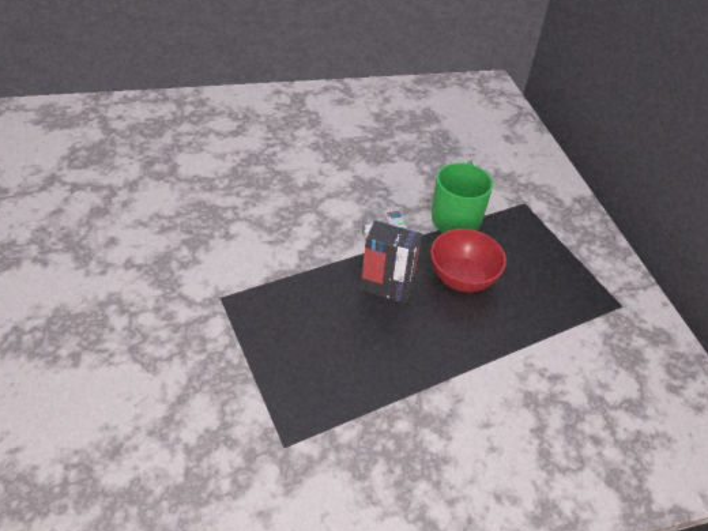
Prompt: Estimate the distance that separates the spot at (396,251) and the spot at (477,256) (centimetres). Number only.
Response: 19

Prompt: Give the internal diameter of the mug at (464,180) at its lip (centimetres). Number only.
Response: 9

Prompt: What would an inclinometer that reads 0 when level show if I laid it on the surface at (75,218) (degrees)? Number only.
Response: 0

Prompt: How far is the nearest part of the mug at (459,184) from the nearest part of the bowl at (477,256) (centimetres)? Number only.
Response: 3

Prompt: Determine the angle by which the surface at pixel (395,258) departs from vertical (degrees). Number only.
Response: 0

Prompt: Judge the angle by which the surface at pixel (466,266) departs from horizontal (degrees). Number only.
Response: 1

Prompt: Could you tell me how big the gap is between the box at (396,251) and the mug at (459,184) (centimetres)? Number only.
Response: 13

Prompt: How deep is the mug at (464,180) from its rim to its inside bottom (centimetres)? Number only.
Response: 8

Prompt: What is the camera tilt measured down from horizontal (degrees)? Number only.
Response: 47

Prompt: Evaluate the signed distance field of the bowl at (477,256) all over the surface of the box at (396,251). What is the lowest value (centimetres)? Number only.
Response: 3

